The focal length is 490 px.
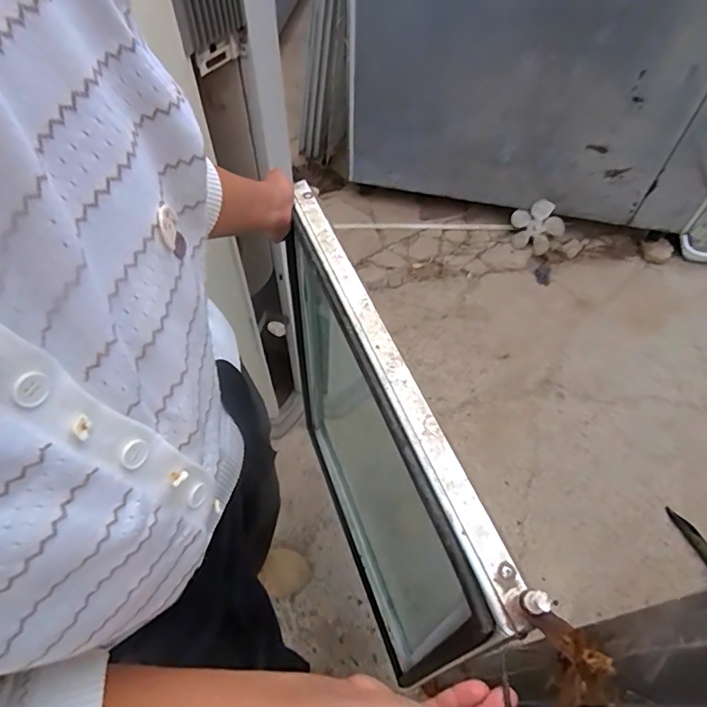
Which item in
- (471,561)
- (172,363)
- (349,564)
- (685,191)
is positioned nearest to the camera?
(172,363)

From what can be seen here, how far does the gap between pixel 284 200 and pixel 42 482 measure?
50.1cm

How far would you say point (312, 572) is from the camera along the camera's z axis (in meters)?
1.142

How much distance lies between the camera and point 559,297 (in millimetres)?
1683

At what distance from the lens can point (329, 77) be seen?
5.378 ft

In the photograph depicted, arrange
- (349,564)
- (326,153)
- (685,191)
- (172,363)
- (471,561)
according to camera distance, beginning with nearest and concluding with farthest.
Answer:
1. (172,363)
2. (471,561)
3. (349,564)
4. (685,191)
5. (326,153)

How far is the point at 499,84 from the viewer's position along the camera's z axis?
1.527 m

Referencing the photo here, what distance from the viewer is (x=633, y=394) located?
1418 millimetres

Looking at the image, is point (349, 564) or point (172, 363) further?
point (349, 564)

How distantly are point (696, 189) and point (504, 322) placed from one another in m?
0.704

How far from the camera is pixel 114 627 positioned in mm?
274

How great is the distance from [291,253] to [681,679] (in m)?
0.652

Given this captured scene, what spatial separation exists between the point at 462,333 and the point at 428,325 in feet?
0.378

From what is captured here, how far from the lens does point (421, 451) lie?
18.04 inches

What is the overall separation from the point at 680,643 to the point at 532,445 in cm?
116.6

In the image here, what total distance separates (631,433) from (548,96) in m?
1.016

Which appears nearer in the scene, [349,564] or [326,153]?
[349,564]

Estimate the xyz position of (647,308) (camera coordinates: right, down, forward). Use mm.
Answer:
(974, -150, 1656)

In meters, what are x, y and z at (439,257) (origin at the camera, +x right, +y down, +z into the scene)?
(0.311, -0.349, 1.770)

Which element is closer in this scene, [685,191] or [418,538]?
[418,538]

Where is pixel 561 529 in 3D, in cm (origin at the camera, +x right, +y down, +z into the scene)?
(51.8, 43.7, 125.9)

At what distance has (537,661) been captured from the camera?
0.414 meters

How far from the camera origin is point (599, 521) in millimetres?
1246
